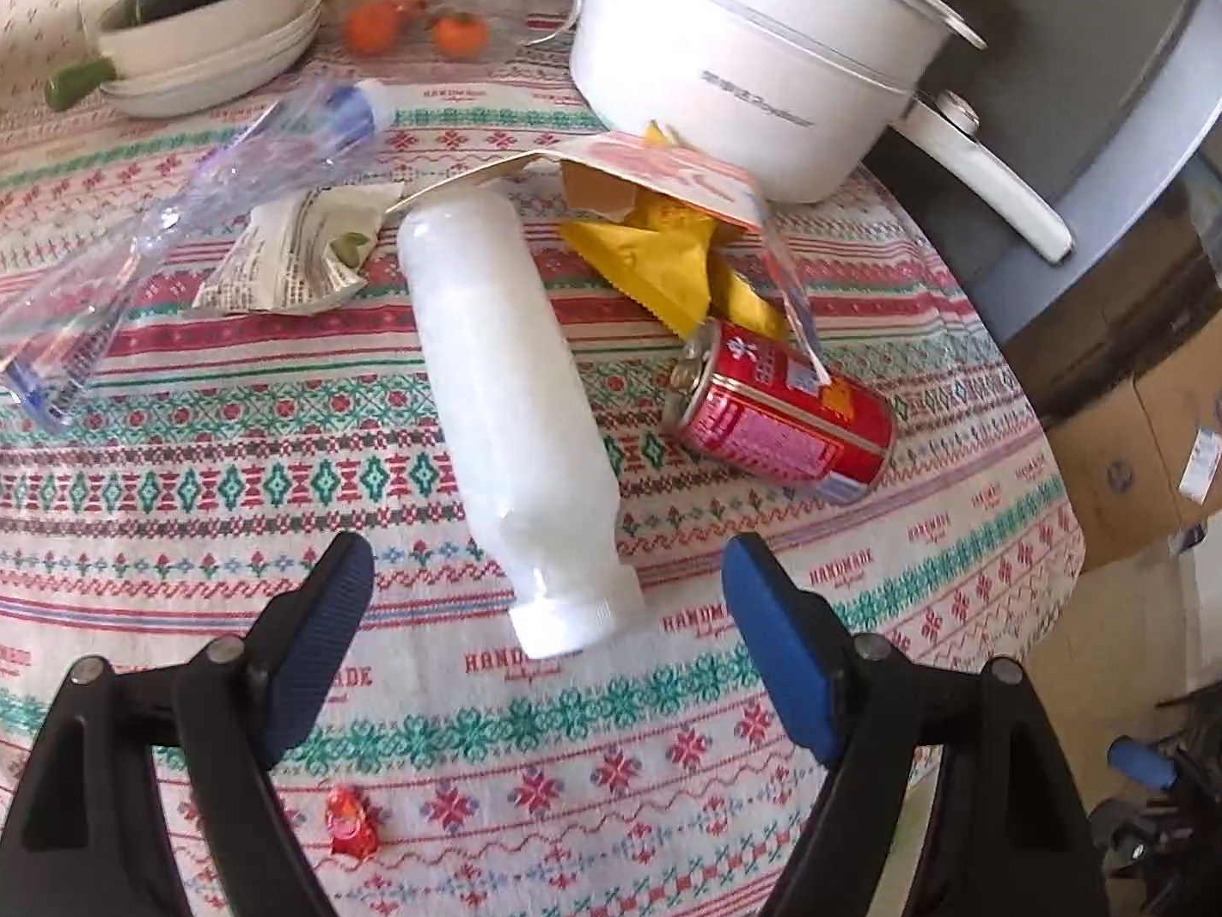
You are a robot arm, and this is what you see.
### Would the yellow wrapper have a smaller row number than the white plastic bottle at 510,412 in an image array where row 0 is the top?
yes

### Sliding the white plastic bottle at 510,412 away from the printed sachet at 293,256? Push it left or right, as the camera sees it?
right

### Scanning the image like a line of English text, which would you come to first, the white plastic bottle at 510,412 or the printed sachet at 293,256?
the printed sachet

